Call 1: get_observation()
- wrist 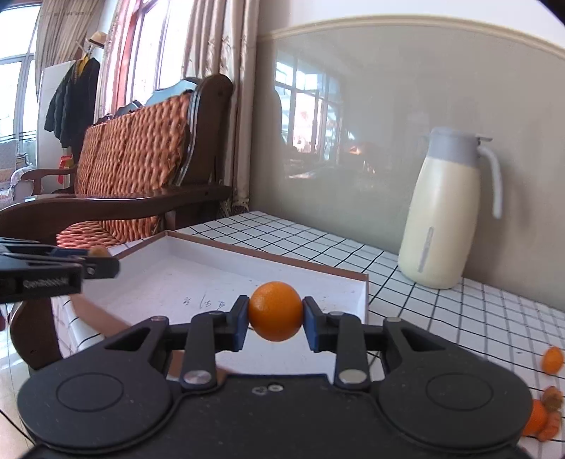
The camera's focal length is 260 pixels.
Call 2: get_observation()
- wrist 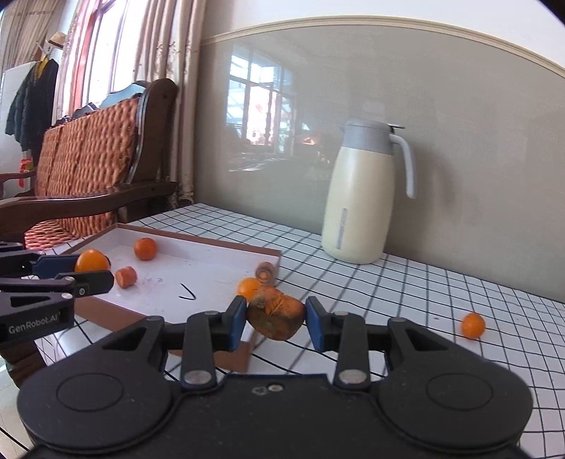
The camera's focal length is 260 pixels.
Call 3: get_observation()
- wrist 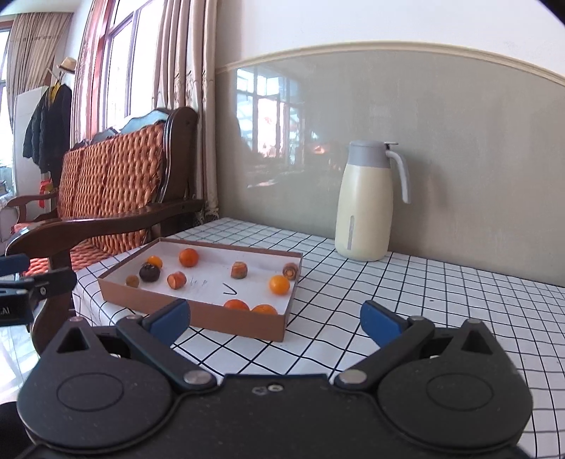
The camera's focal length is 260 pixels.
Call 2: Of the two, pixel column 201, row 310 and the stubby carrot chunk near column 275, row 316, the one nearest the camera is the stubby carrot chunk near column 275, row 316.
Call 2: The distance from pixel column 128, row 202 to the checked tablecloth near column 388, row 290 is 66.5 centimetres.
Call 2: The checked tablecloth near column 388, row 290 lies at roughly 41.9 centimetres from the camera.
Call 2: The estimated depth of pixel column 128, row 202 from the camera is 64.3 centimetres.
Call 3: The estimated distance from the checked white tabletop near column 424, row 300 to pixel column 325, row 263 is 23.7 centimetres.
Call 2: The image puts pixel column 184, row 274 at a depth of 40.6 centimetres.
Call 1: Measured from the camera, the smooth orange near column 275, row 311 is 12.3 centimetres away.
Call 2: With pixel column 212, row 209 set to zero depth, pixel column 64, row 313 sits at -65.1 centimetres.
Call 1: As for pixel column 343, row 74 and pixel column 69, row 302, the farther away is pixel column 343, row 74.
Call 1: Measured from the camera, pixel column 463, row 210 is 35.2 centimetres away.
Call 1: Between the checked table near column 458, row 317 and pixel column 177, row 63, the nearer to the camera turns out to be the checked table near column 458, row 317.
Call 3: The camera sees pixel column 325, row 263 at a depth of 58.9 centimetres.
